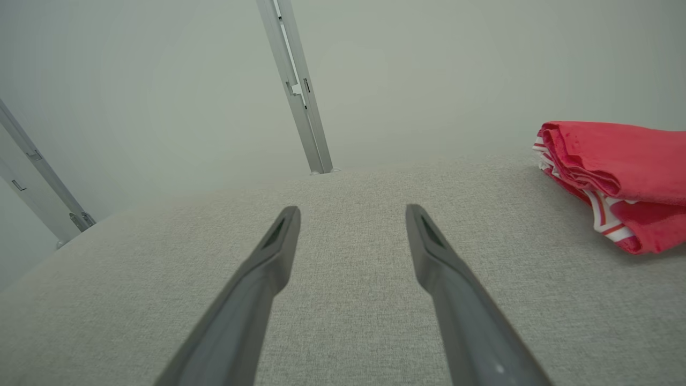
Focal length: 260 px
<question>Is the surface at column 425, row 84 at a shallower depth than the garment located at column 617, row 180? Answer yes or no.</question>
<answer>No.</answer>
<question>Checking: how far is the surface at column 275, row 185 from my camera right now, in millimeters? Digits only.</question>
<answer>475</answer>
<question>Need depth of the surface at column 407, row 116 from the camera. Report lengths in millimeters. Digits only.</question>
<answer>693</answer>
